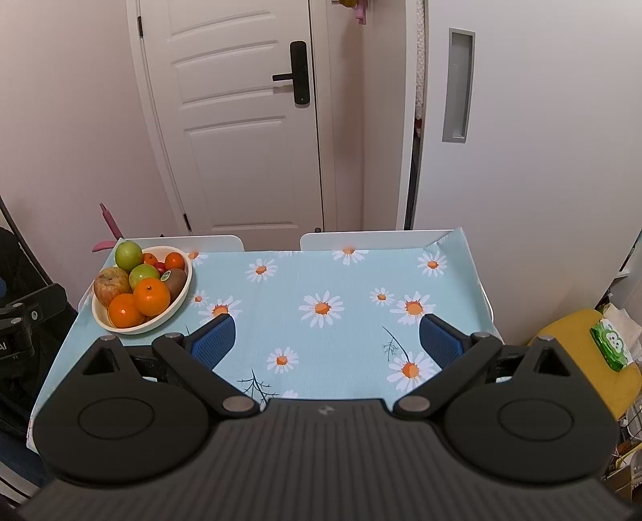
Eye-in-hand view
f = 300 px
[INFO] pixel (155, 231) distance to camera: 134 cm.
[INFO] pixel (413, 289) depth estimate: 44 cm.
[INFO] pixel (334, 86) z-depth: 111 cm.
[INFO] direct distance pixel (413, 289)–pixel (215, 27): 124 cm.
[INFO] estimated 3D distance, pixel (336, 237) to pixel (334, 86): 88 cm.
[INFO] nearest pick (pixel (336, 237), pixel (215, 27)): Pixel (336, 237).
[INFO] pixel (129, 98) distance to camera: 101 cm.
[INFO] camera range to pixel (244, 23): 93 cm.
